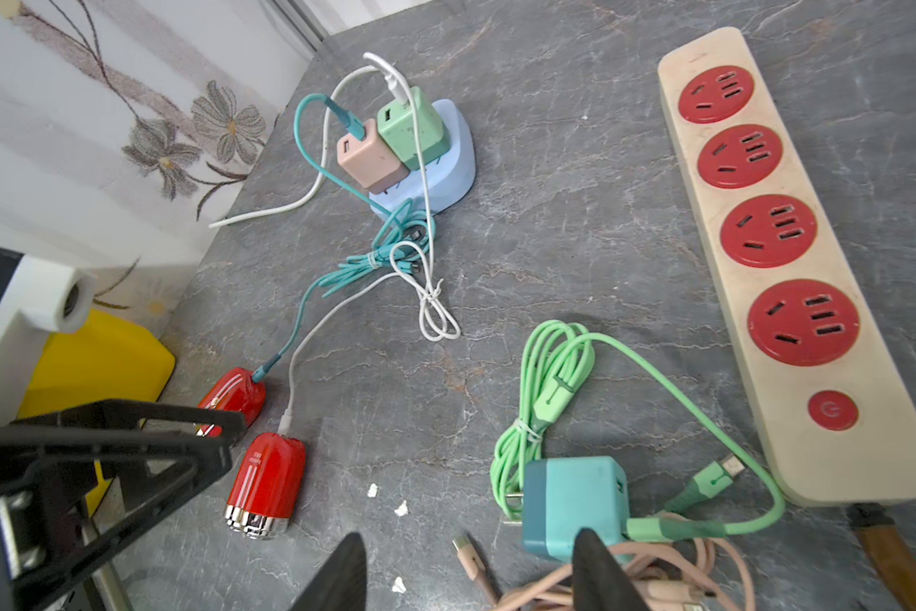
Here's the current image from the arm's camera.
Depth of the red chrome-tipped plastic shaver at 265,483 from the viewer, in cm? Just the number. 30.2
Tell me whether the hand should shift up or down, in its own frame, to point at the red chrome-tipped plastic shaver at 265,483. down
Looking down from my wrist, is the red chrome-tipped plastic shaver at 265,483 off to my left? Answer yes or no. Yes.
